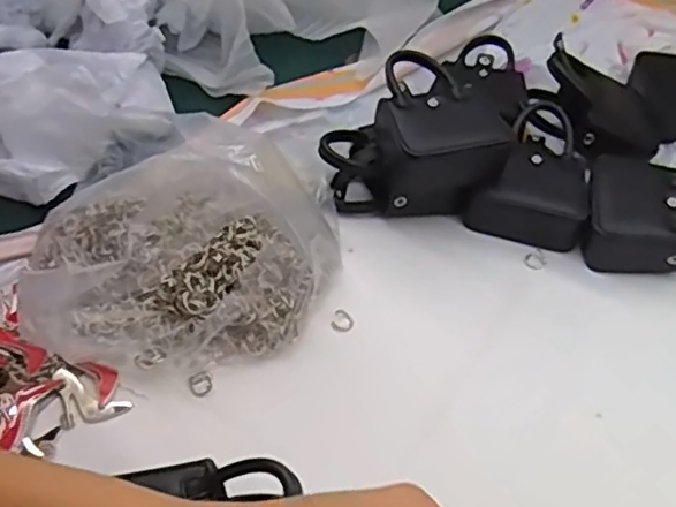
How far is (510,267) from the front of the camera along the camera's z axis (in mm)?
471

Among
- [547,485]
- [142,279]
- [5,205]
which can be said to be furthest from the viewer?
[5,205]

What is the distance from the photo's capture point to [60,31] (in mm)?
599

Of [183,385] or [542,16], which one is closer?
[183,385]

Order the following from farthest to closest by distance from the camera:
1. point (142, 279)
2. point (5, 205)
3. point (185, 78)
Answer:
point (185, 78), point (5, 205), point (142, 279)

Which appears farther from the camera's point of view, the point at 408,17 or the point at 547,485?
the point at 408,17

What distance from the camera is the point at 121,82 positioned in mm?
518

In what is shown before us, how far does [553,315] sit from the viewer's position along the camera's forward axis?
44.1 cm

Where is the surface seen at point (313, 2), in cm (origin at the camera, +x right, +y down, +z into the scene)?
(-2.1, -21.5, 62.9)

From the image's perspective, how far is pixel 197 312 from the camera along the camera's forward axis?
409 millimetres

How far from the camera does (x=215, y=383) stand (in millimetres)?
400

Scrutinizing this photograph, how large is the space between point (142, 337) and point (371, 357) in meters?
0.129

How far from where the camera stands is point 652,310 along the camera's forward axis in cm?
44.7

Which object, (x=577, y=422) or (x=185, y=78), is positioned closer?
(x=577, y=422)

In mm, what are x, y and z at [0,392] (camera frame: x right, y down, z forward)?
(-177, 73, 389)

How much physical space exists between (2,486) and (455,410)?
237mm

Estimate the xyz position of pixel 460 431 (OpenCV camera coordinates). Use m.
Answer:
(0.066, 0.096, 0.392)

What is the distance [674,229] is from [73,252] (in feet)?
1.198

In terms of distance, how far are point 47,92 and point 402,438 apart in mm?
321

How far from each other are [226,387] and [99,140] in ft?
0.686

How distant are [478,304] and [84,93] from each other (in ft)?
0.958

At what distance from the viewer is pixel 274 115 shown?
55.8 cm

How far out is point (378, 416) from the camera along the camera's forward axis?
0.396 m
